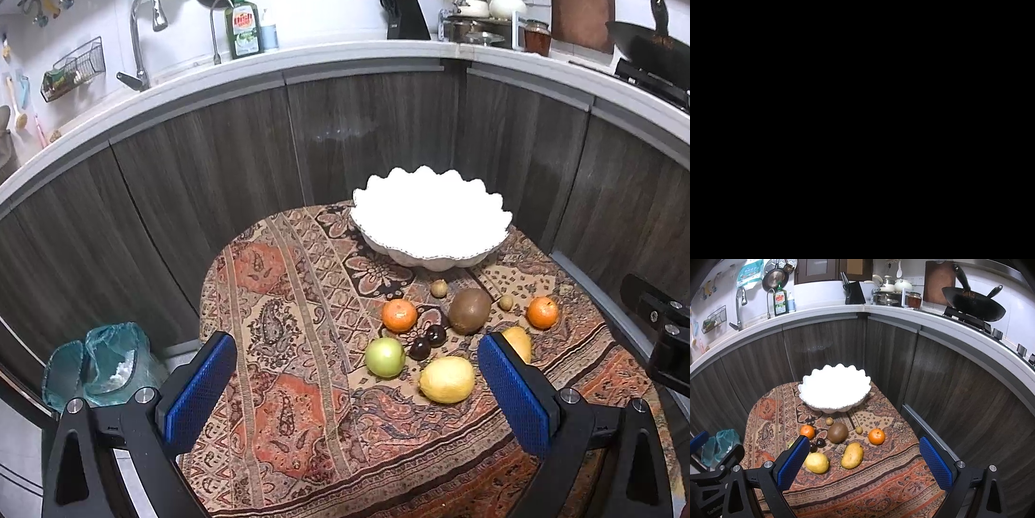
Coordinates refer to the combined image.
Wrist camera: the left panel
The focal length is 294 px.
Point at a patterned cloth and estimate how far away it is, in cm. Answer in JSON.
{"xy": [289, 413], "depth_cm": 29.6}
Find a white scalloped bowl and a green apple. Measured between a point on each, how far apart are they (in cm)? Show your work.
White scalloped bowl: at (432, 232), depth ≈ 53.1 cm
Green apple: at (384, 357), depth ≈ 31.4 cm
Difference in the image plane ≈ 18.8 cm
Depth difference = 53.1 − 31.4 = 21.7 cm
Straight-line distance = √(difference in the image plane² + depth difference²) = √(18.8² + 21.7²) = 28.7 cm
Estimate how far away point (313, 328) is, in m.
0.393
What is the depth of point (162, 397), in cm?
6.5
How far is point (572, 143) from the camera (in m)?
0.414
